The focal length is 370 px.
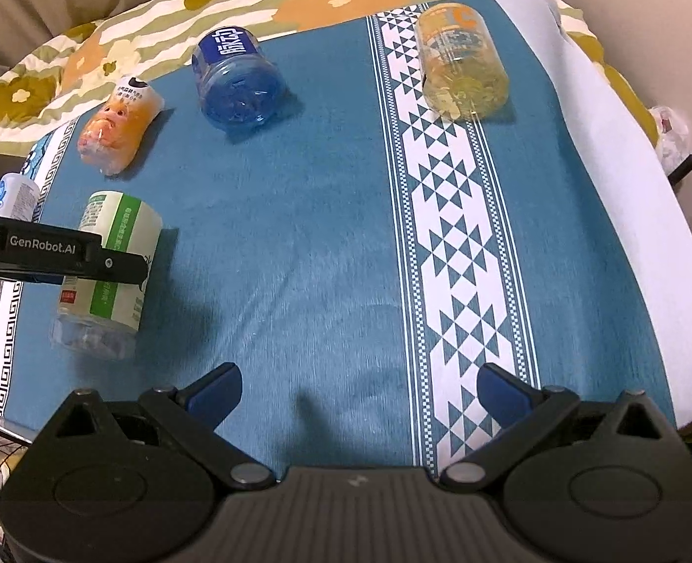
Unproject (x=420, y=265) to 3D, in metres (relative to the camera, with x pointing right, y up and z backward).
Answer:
(0.042, 0.009, -0.207)

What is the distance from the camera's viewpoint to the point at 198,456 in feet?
0.201

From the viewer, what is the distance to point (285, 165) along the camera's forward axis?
0.251 meters

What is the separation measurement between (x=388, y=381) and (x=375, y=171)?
13.3cm

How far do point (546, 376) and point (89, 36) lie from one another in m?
1.733

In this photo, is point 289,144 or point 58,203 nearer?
point 289,144

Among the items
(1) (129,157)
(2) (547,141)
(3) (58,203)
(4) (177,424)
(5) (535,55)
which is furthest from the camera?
(3) (58,203)

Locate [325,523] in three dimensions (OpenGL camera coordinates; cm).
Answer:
(-0.3, -3.6, -4.6)

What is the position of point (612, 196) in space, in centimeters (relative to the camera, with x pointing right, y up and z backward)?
(14.0, 4.5, -15.2)

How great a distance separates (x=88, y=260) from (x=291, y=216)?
0.428 feet

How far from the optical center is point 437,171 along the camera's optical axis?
225mm

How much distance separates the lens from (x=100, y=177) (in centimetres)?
30.2

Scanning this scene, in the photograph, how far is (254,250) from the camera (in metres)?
0.233

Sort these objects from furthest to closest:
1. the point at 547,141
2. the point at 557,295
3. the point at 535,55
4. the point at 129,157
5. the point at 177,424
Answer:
the point at 129,157, the point at 535,55, the point at 547,141, the point at 557,295, the point at 177,424

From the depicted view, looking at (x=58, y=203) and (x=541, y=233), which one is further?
(x=58, y=203)

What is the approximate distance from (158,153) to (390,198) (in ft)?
0.713

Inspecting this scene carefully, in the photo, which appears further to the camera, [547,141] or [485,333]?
[547,141]

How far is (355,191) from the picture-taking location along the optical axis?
0.232 metres

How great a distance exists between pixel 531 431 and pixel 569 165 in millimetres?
207

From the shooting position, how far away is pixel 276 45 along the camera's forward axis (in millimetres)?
313

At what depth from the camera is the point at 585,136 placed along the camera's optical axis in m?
0.170

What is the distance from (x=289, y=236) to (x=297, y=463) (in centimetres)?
13.7

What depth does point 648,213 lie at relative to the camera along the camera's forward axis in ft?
0.448
